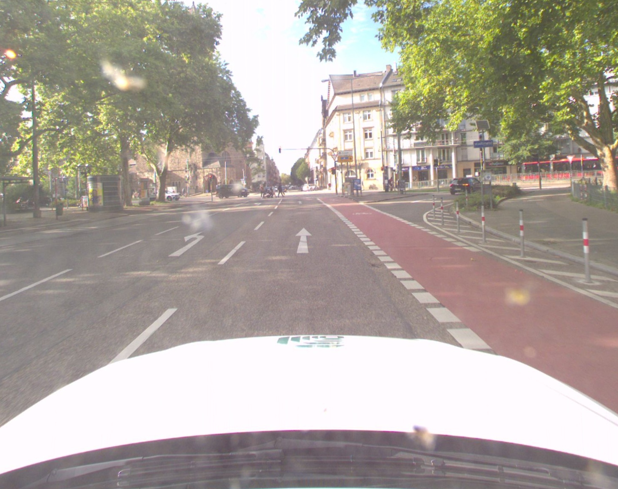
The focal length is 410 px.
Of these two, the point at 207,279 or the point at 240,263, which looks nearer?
the point at 207,279

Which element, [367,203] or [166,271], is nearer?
[166,271]

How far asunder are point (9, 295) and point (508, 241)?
10.2m

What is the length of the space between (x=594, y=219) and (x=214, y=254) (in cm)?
1147

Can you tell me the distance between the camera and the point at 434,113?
3249cm

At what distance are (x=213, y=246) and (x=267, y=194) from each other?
3766 centimetres

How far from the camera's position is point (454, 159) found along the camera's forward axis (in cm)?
7067

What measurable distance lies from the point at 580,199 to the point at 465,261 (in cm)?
1587

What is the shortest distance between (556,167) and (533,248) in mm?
56234

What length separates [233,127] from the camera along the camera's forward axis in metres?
43.9

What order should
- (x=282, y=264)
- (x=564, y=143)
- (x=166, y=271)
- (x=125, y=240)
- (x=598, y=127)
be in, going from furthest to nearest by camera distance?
1. (x=564, y=143)
2. (x=598, y=127)
3. (x=125, y=240)
4. (x=282, y=264)
5. (x=166, y=271)

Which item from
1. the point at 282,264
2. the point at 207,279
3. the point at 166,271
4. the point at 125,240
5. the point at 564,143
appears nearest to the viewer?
the point at 207,279

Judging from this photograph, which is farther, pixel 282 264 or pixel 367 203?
pixel 367 203

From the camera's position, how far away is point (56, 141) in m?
38.3

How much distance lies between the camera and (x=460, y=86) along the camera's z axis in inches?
961

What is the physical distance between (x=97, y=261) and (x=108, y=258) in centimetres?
43

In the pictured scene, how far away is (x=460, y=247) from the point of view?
9.49m

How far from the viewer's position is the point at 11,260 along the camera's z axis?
9589mm

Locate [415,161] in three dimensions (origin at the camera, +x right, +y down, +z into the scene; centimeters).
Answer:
(1918, -1485, 7303)

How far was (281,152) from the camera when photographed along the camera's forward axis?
160 ft

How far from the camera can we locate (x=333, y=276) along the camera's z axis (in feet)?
22.0

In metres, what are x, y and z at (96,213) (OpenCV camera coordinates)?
(-15.76, -2.33, 30.32)

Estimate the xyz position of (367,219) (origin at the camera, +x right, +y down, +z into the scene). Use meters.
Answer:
(2.37, -1.05, 16.69)
